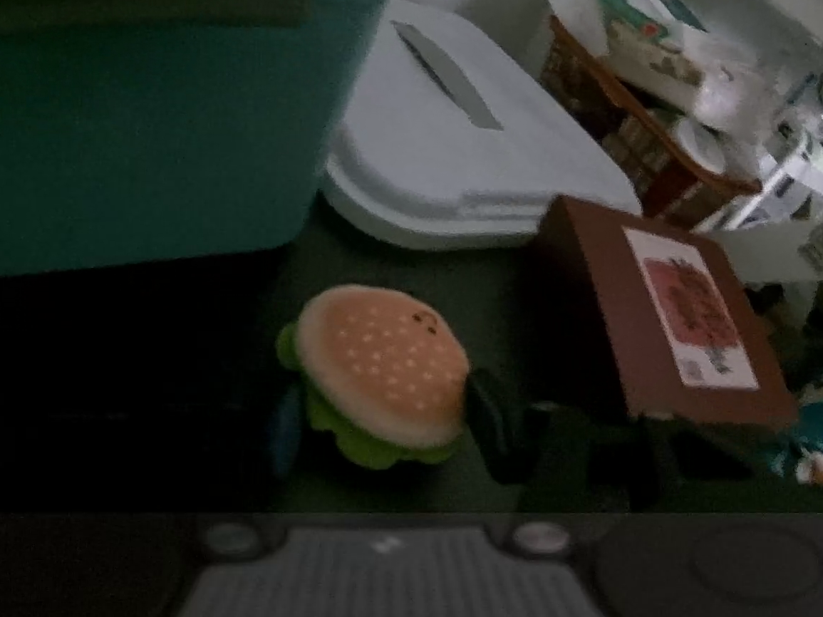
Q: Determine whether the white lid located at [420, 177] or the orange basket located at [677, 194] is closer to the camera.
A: the white lid
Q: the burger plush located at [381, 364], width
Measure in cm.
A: 5 cm
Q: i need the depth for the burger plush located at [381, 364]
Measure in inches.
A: 5 in
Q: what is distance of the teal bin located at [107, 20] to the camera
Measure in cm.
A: 7 cm
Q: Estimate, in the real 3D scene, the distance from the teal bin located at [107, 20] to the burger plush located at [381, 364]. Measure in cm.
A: 10 cm
